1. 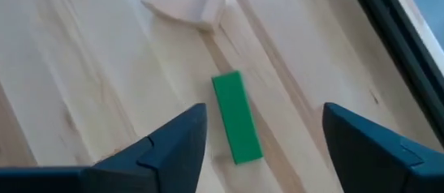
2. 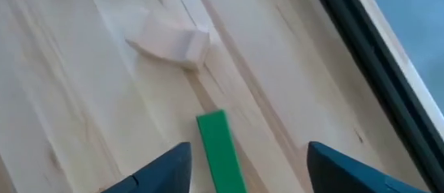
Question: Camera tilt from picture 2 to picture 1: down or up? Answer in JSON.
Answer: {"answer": "down"}

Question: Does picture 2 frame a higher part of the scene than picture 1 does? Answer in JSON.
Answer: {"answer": "yes"}

